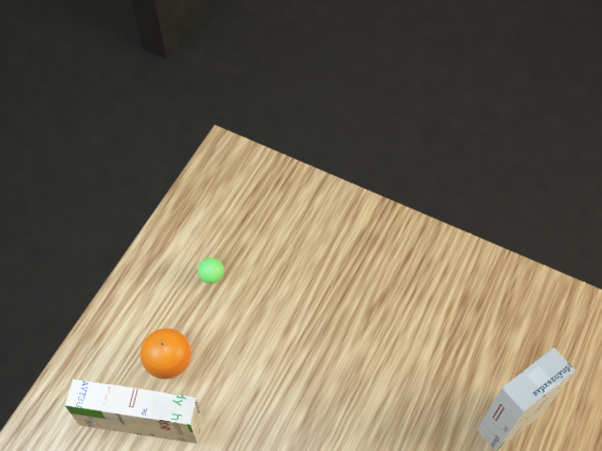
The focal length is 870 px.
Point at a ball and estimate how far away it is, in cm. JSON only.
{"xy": [211, 270], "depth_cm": 129.0}
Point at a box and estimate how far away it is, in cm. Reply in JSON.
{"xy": [525, 398], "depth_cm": 105.1}
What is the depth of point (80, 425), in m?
1.209
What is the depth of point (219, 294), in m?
1.312
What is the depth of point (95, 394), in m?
1.144
